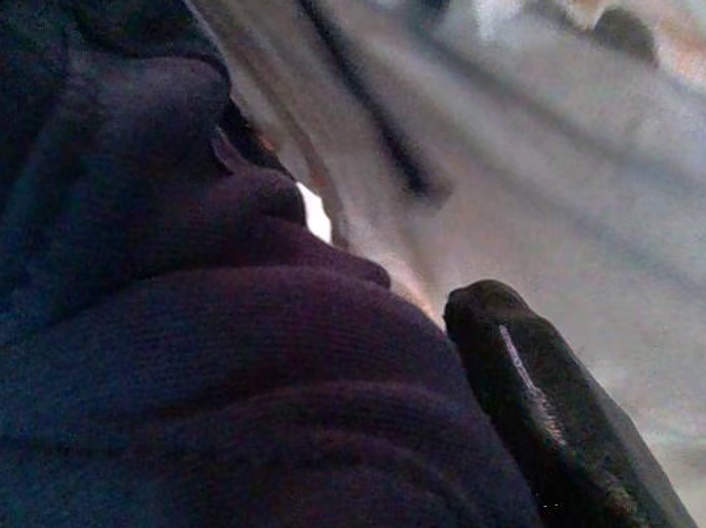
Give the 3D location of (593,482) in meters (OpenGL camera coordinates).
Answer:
(0.026, -0.024, -0.059)

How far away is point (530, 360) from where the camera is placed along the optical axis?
7.0 centimetres

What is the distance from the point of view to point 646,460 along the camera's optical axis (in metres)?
0.06

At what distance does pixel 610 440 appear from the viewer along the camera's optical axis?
62mm

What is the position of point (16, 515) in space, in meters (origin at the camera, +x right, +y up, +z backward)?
(-0.034, -0.026, -0.053)

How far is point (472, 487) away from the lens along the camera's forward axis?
0.180 ft

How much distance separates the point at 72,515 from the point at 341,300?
3.5cm

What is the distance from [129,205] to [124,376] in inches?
0.73

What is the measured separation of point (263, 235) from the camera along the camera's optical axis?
6.9 cm

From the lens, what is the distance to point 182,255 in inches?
2.38

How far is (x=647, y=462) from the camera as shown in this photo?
0.06 metres

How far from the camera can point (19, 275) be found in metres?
0.06

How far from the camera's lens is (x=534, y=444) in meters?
0.06

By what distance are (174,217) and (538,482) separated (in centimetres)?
5.3

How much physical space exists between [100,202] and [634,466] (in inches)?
2.57

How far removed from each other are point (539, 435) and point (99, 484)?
4.9 cm

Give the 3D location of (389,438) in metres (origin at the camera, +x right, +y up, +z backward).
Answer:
(0.004, -0.018, -0.055)
